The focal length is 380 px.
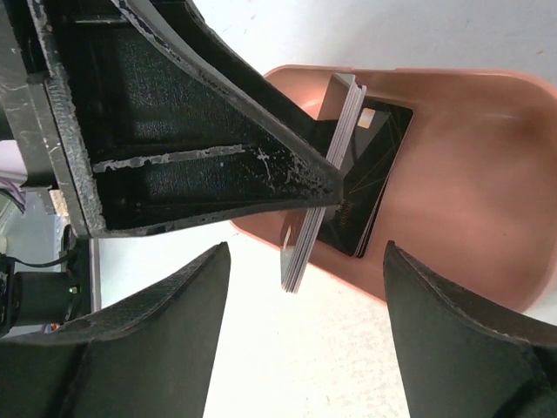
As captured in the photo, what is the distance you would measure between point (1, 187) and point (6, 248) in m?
0.144

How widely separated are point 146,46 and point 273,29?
0.215 metres

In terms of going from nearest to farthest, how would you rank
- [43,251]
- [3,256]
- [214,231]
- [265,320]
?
[265,320], [214,231], [3,256], [43,251]

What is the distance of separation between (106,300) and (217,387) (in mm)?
223

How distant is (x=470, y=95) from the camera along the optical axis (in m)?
0.162

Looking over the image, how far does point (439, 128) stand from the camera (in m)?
0.185

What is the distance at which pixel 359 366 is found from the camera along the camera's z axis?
0.203 meters

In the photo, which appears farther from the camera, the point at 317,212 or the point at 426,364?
the point at 317,212

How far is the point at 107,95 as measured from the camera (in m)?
0.114

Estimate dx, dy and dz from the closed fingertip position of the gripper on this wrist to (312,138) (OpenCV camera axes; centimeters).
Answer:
(0.5, -4.9, 2.0)

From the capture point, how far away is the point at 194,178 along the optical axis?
127 mm

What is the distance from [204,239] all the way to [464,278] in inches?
8.57

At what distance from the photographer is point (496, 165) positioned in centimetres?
16.3

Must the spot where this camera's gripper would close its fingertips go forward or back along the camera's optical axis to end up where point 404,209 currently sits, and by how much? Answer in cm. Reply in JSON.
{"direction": "forward", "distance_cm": 4.3}

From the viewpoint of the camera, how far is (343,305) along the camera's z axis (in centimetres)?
21.6

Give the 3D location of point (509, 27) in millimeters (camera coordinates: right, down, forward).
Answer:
(112, -88, 171)

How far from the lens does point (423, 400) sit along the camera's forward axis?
0.311ft

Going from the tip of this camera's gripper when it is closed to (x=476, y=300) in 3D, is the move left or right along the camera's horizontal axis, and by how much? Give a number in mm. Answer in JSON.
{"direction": "right", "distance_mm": 36}

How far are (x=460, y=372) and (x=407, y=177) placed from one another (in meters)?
0.135

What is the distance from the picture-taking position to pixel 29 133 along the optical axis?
11.6 centimetres

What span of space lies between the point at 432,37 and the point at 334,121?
105 mm

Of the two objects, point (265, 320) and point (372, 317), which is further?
point (265, 320)

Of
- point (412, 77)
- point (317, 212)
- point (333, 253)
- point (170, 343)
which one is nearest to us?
point (170, 343)

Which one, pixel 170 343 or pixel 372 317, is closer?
pixel 170 343

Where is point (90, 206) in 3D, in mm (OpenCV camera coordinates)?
(-54, -1, 114)

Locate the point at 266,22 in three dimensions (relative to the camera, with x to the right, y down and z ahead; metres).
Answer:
(-0.009, -0.152, 0.307)

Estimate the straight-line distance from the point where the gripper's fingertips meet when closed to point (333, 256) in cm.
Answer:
6.4
